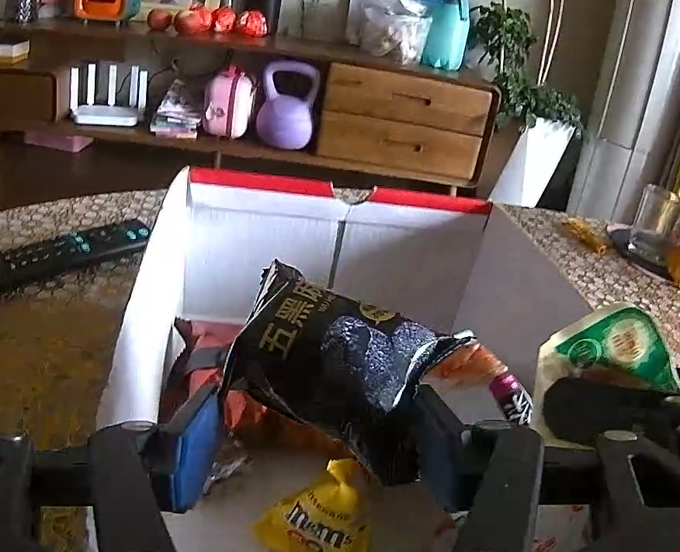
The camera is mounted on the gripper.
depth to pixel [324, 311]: 0.148 metres
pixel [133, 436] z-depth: 0.097 metres
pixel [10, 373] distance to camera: 0.304 metres
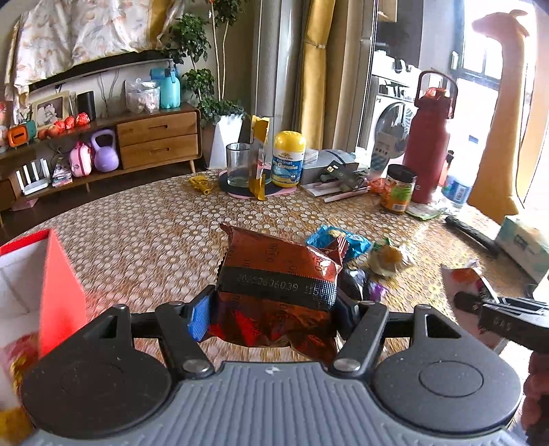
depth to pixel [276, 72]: 1.362 metres
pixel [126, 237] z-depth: 0.360 metres
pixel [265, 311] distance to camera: 0.113 metres
